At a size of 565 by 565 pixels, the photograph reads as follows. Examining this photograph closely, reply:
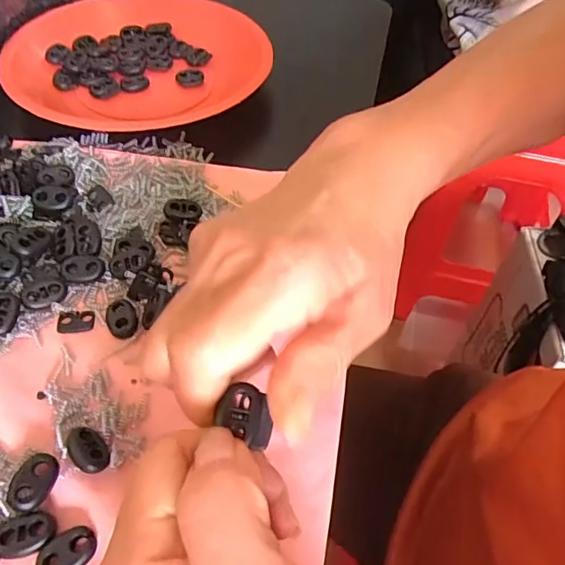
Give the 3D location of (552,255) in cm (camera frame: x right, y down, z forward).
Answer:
(35.6, -3.5, 66.0)

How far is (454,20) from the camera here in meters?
0.74

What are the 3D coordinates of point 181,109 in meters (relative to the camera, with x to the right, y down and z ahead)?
(-0.075, -0.129, 0.374)

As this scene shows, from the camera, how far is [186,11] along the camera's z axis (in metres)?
0.43

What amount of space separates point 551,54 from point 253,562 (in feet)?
0.87

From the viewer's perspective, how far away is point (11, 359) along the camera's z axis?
0.24 meters

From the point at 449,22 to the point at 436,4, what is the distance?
7.4 cm

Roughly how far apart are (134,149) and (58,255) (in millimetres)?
109

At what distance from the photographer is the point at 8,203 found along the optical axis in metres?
0.28

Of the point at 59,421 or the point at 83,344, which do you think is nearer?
the point at 59,421

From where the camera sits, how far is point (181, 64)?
409mm

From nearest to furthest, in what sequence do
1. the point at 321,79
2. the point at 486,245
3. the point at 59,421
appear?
the point at 59,421 → the point at 321,79 → the point at 486,245

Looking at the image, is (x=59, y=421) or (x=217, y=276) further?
(x=59, y=421)

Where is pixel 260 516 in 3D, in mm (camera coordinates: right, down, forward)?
(-6, 59, 130)

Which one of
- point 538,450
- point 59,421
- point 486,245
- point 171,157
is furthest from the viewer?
point 486,245

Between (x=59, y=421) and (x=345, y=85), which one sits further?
(x=345, y=85)

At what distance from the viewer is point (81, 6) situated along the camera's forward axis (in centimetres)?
41.8

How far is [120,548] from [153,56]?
1.245ft

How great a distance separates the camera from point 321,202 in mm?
183

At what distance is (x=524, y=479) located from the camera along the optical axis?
25.0cm

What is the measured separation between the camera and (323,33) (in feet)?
1.82

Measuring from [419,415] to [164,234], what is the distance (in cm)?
29.6

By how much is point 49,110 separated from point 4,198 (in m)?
0.08
